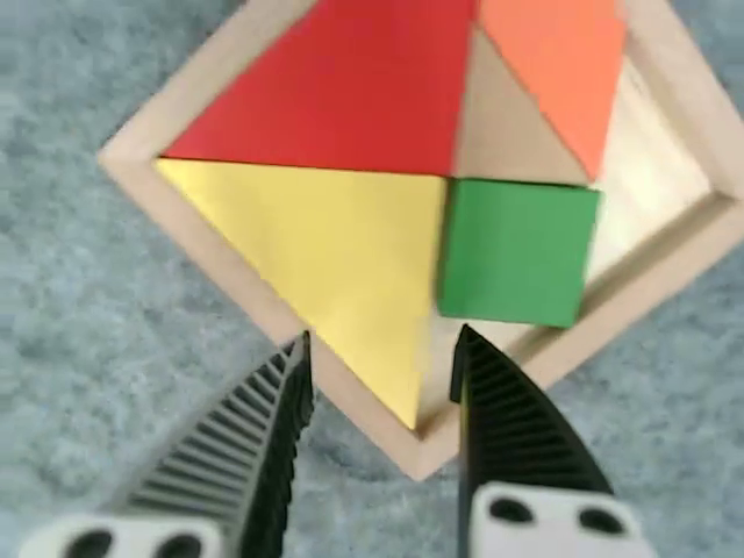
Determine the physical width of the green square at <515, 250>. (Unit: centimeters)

~3.7cm

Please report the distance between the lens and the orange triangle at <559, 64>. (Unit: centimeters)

~12.2cm

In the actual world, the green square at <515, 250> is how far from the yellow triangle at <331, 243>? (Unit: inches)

~1.8in

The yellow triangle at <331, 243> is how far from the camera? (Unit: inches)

~5.2in

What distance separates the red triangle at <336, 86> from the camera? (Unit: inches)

~4.8in

